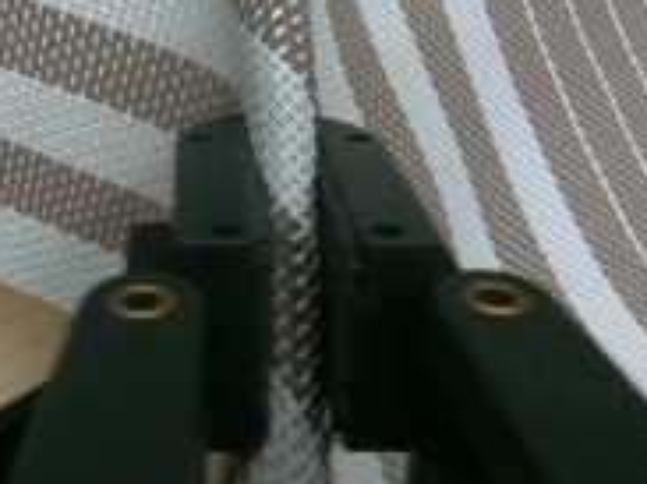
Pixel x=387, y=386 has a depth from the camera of nine centimetres.
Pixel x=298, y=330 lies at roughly ten centimetres from the camera.
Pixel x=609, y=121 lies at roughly twenty centimetres from the camera.
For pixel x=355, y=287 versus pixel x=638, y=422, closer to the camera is pixel x=638, y=422.
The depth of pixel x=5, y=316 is seventeen centimetres.
